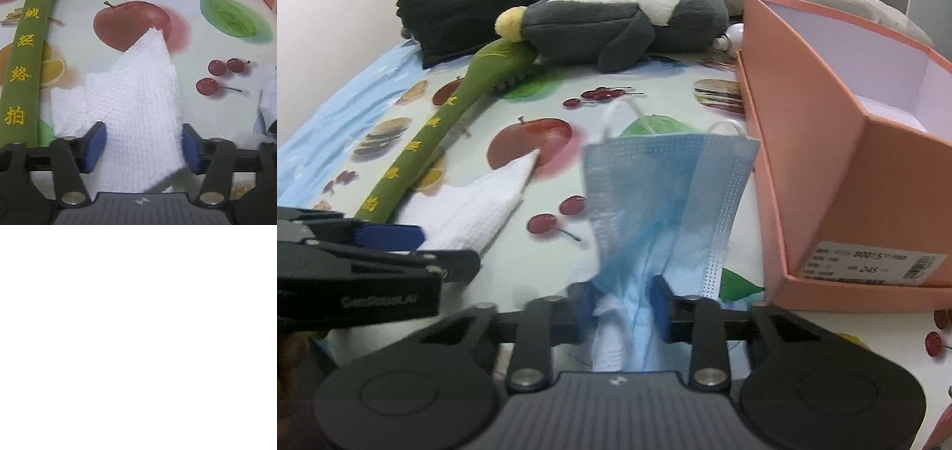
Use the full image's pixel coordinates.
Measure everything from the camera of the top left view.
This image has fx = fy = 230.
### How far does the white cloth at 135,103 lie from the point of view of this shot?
6.6 inches.

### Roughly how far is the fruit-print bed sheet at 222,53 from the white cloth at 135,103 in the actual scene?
4.5 inches.

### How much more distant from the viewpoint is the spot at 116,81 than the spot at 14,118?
1.3 inches.

